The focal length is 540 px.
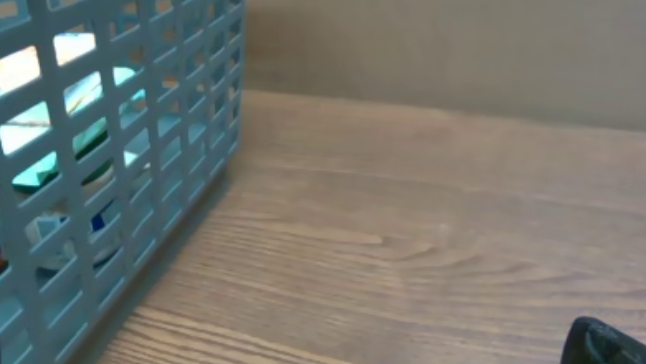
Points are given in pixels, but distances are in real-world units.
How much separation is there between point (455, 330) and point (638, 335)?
106mm

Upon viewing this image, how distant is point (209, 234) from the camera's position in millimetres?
409

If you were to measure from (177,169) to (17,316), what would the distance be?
0.156 meters

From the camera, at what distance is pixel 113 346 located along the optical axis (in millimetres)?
313

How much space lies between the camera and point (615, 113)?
0.584 metres

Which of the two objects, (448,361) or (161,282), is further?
(161,282)

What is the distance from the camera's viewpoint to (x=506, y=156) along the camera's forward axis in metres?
0.525

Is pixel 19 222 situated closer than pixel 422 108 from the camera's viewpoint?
Yes

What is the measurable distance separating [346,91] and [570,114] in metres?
0.247

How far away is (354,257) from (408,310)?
0.060 meters

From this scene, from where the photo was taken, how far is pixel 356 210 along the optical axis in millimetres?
440

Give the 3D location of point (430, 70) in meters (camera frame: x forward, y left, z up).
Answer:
(0.615, -0.119, 0.126)

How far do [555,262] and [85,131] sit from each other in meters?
0.320

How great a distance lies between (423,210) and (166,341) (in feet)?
0.741

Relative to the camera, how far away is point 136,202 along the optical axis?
1.010ft

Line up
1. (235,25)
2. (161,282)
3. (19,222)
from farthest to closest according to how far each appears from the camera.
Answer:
1. (235,25)
2. (161,282)
3. (19,222)

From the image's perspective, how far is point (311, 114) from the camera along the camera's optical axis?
23.71 inches

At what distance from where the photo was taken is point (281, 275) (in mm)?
372

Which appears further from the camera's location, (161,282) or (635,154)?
(635,154)

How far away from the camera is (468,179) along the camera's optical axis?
48.8cm

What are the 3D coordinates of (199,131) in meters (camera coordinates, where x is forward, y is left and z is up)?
(0.383, 0.091, 0.037)

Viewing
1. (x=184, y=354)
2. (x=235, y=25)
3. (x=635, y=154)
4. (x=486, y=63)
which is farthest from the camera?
(x=486, y=63)

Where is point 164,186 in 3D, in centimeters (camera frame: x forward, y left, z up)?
(36.1, 11.0, -0.3)
